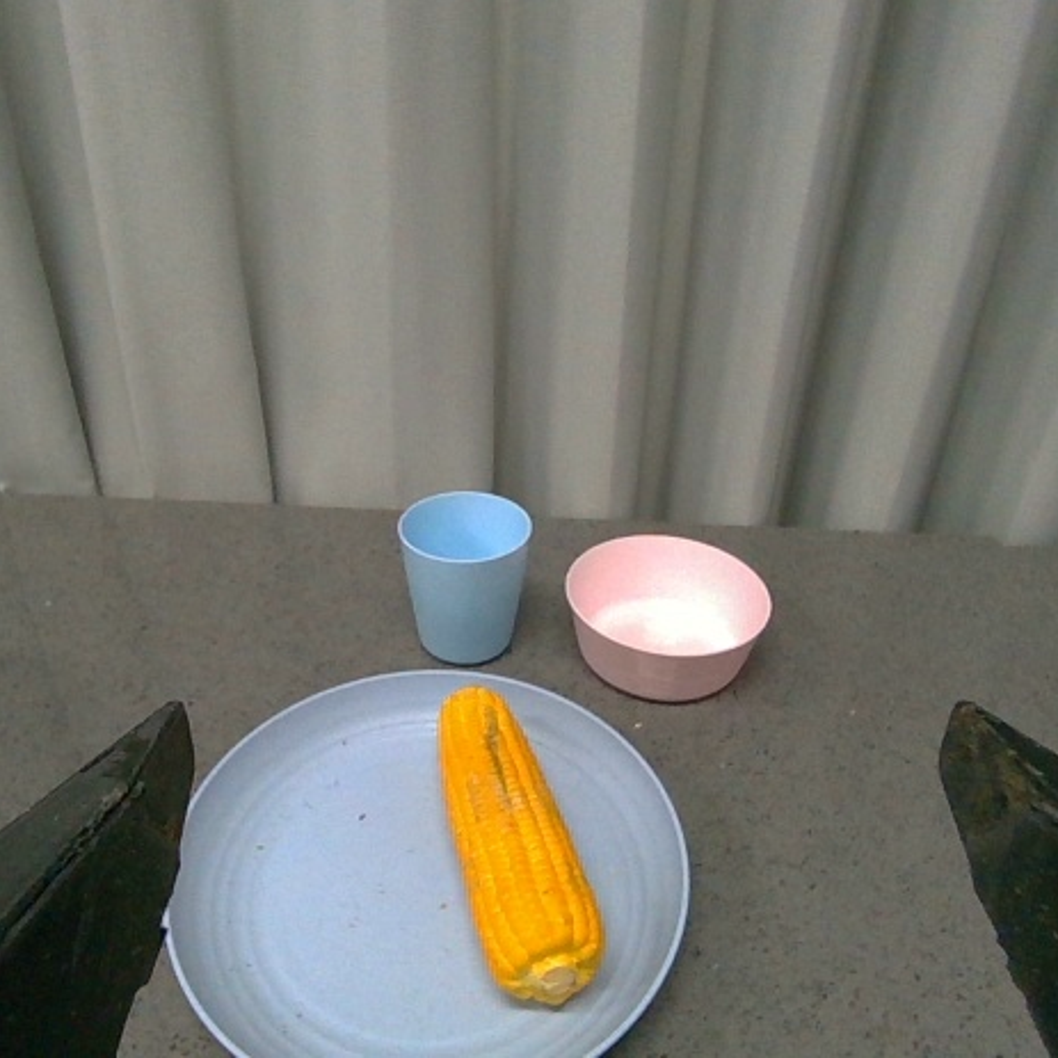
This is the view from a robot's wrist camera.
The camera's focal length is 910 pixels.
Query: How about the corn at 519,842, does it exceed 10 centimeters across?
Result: no
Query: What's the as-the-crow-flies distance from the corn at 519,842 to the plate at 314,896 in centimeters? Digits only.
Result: 10.3
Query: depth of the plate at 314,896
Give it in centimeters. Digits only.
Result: 40.6
